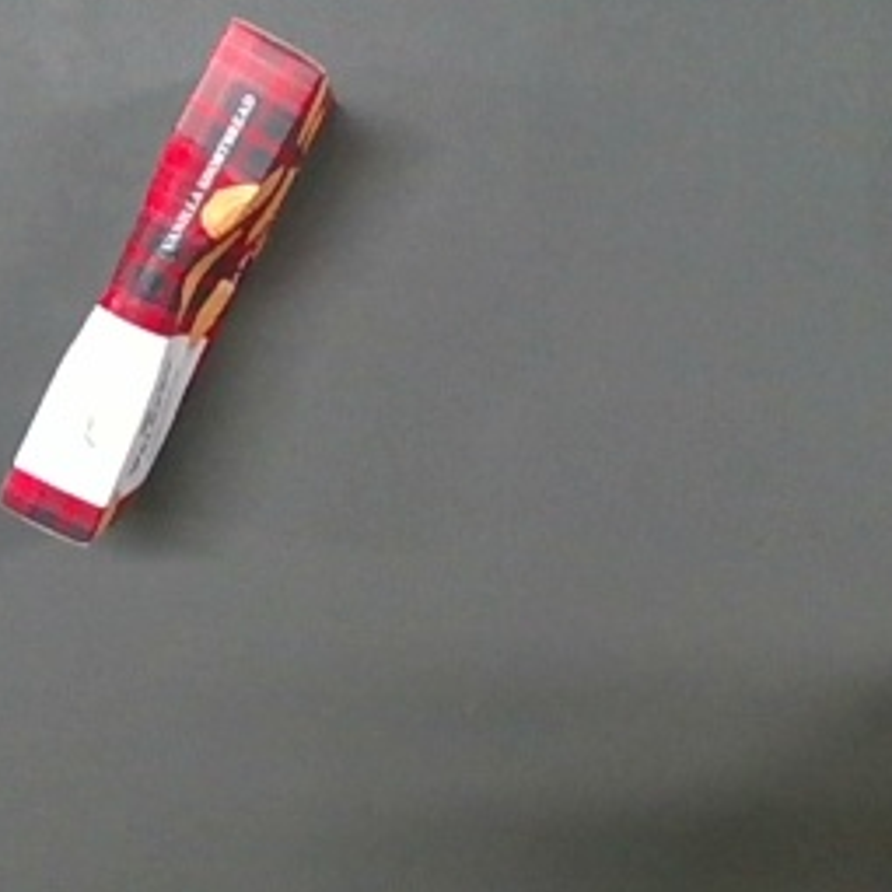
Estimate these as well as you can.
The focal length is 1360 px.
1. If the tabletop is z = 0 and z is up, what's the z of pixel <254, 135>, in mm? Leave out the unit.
93
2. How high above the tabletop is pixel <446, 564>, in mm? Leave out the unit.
0
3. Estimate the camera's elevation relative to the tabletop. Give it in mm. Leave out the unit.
629
